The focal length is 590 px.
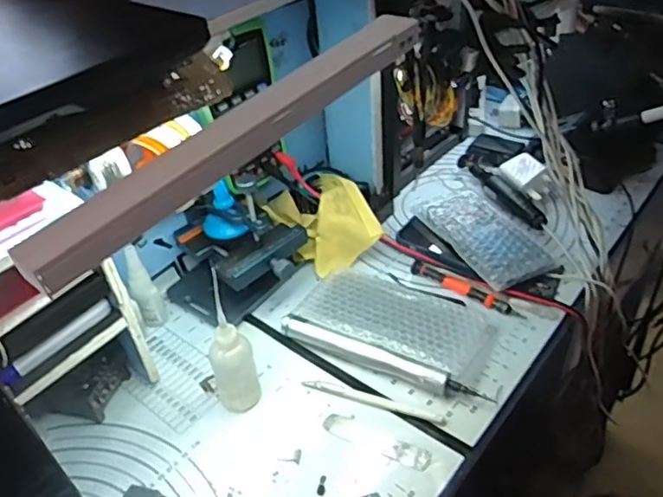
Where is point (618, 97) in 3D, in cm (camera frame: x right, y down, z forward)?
(37.6, -19.8, 77.8)

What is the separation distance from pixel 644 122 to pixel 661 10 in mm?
171

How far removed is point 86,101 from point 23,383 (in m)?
0.227

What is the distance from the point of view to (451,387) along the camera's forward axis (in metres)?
0.530

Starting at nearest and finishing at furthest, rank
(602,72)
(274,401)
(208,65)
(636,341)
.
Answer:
(208,65)
(274,401)
(602,72)
(636,341)

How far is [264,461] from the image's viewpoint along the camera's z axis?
0.499 metres

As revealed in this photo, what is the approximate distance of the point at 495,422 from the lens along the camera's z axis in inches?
20.08

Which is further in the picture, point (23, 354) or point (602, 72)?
point (602, 72)

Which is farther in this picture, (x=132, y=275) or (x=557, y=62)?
(x=557, y=62)

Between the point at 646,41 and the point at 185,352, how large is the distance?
65.3cm

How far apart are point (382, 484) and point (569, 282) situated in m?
0.303

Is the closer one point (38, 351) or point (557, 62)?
point (38, 351)

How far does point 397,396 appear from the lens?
54.3 centimetres

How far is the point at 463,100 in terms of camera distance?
826 mm

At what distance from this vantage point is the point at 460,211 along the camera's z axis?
2.288 feet

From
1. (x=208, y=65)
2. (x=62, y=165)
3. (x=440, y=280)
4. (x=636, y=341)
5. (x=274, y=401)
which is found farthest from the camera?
(x=636, y=341)

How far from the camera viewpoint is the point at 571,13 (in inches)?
27.00

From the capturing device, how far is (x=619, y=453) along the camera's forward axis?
1.193 meters

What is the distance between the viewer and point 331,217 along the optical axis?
0.655m

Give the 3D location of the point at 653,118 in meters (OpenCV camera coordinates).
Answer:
(0.368, -0.149, 0.681)

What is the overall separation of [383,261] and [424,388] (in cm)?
18.6

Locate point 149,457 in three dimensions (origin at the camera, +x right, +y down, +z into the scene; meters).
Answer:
(-0.156, 0.179, 0.508)

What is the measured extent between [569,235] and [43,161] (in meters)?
0.535
